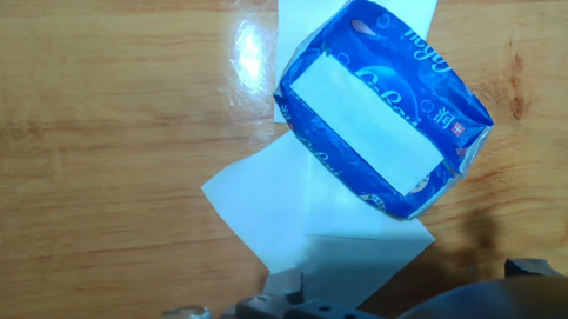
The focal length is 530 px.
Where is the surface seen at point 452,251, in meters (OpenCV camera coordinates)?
(0.135, 0.074, 0.424)

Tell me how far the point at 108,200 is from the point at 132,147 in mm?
47

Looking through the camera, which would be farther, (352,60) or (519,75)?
(519,75)

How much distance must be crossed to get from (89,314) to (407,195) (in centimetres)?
27.1

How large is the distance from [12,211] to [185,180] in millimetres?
140

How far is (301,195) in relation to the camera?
1.392 ft

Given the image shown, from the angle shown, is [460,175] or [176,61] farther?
[176,61]

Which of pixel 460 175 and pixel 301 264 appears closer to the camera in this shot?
pixel 460 175

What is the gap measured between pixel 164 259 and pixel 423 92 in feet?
0.796

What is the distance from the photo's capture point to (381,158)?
0.381 m

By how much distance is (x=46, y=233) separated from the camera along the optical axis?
0.439 m

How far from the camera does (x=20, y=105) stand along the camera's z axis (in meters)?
0.435

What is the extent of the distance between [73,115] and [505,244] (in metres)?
0.360

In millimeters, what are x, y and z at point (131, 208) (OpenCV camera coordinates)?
(-122, 40, 435)

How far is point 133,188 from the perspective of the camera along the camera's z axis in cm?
43.4

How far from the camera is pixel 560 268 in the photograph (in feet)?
1.380

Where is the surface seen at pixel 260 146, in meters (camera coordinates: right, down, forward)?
(-0.019, -0.010, 0.428)

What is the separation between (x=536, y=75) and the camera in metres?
0.415

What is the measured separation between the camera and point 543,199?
16.50 inches

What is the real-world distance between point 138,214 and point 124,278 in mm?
52

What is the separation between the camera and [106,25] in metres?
0.429
